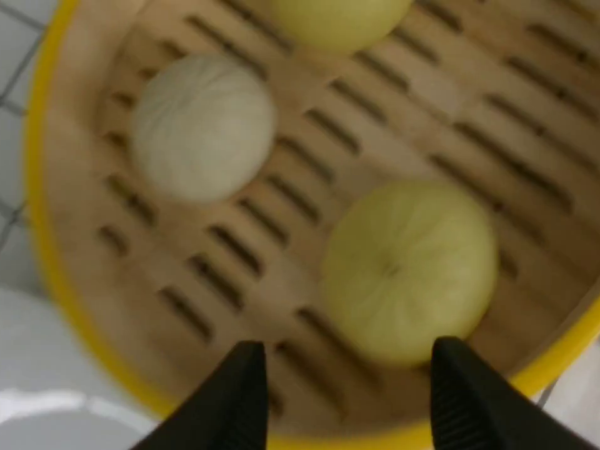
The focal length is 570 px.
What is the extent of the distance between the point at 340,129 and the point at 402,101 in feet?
0.088

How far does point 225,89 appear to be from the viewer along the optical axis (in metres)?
0.230

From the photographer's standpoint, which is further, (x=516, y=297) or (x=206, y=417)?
(x=516, y=297)

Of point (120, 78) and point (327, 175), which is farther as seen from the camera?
point (120, 78)

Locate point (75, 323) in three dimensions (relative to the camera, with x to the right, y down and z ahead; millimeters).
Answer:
(-77, 34, 196)

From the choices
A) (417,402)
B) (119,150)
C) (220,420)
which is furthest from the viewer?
(119,150)

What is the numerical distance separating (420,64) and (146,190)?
12.4 centimetres

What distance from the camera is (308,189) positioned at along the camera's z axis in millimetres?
225

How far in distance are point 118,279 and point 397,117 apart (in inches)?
5.06

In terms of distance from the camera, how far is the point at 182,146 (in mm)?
226

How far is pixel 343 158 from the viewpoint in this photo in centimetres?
22.5

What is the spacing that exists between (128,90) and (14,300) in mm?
101

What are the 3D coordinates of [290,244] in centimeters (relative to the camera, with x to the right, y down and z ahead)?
(-0.4, 0.7, 22.1)

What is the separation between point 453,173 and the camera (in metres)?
0.213

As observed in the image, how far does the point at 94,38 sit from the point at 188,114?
2.24 inches

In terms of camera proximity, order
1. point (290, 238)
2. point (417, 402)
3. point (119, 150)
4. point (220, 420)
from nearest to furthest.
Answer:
point (220, 420)
point (417, 402)
point (290, 238)
point (119, 150)

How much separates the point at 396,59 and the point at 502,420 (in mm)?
175

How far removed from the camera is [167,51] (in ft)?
0.835

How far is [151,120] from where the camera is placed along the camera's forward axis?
0.231 metres

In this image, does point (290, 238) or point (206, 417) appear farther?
point (290, 238)

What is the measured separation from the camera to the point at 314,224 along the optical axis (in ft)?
0.731

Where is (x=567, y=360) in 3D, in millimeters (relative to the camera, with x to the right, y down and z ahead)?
(74, 38, 156)

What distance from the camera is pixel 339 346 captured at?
0.208 metres
